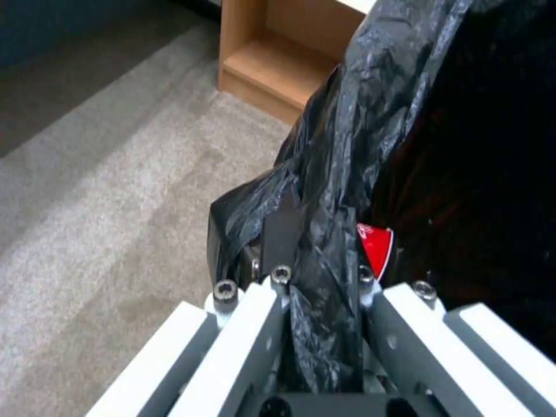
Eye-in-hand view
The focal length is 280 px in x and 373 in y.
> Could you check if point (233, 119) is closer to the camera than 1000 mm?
yes
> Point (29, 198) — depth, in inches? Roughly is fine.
20 in
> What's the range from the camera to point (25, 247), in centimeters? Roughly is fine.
46 cm
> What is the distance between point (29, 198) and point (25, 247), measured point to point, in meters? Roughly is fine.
0.09 m
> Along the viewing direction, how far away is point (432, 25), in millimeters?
127 mm
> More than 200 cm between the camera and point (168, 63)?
no
